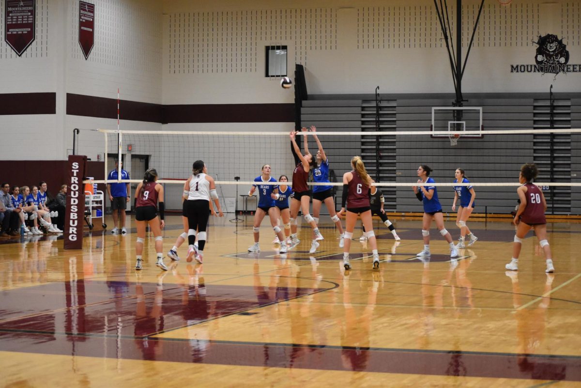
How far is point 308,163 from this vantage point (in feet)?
43.1

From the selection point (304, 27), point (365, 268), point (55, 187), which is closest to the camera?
point (365, 268)

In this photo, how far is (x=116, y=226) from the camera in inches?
734

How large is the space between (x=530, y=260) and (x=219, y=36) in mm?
18499

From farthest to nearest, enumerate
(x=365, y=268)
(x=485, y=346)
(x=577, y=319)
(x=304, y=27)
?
(x=304, y=27) → (x=365, y=268) → (x=577, y=319) → (x=485, y=346)

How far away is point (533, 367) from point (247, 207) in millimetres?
22597

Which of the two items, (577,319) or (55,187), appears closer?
(577,319)

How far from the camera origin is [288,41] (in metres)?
27.5

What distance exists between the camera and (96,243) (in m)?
15.8

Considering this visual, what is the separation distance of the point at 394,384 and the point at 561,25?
79.3 feet

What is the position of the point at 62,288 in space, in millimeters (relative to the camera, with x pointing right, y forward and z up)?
(-3018, 9258, -1257)

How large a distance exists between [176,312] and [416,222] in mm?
16861

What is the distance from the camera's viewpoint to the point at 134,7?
87.1ft

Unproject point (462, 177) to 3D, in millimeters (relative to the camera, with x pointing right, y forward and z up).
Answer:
(3599, 14609, 344)

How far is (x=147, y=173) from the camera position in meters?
11.5

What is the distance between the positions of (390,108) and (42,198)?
43.6 feet

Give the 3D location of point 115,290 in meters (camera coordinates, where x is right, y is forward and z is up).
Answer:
(-2.28, 9.12, -1.26)

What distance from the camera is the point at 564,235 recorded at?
717 inches

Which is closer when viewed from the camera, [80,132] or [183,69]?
[80,132]

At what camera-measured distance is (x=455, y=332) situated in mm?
6590

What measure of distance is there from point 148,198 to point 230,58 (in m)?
17.5

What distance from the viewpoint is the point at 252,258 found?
1281 centimetres

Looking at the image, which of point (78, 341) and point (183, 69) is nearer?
point (78, 341)
